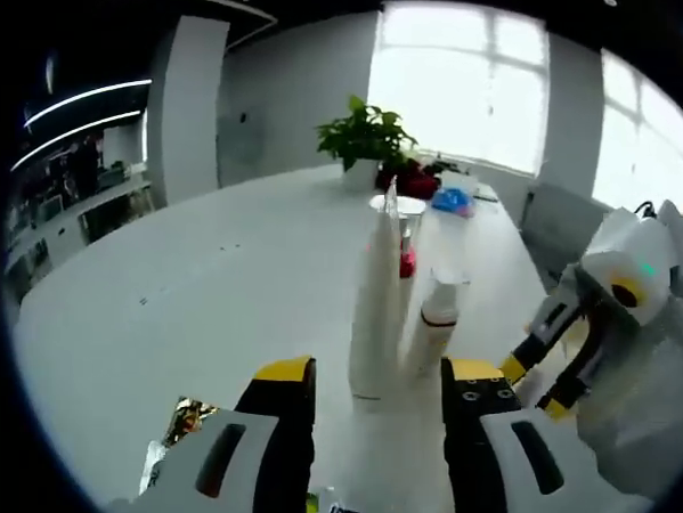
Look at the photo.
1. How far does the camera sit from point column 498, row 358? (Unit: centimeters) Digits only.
22.0
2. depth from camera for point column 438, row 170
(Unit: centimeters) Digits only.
113.3
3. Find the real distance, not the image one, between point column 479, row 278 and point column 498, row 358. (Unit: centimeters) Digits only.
18.7
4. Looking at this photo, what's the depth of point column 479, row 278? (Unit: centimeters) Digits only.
37.7
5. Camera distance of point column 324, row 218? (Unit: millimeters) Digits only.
621
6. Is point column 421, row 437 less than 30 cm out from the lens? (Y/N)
Y
